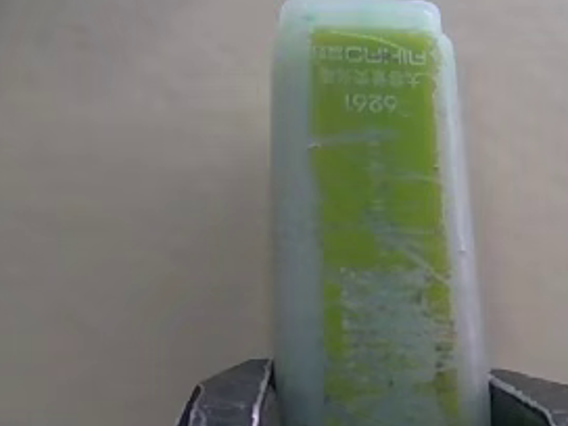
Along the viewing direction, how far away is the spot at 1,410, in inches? 4.1 in.
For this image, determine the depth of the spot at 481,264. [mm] It's about 121 mm away.
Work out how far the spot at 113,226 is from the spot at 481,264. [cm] Just about 5.4 cm.
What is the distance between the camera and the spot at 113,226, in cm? 12.3 cm or so.
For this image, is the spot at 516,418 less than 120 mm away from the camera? Yep.
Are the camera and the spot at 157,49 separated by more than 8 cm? Yep.
